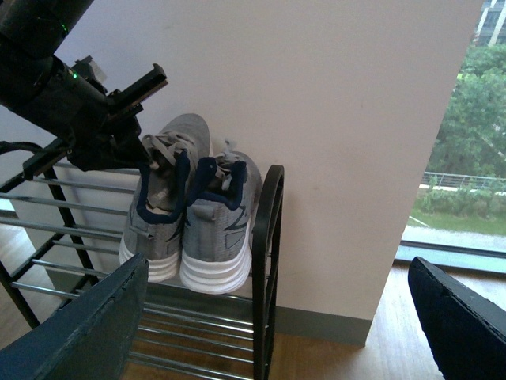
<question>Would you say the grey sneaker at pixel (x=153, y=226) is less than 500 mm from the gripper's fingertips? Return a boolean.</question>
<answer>true</answer>
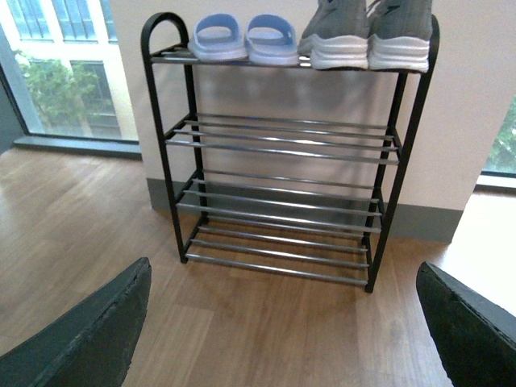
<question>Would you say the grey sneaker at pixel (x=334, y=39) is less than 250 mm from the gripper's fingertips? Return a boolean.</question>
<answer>false</answer>
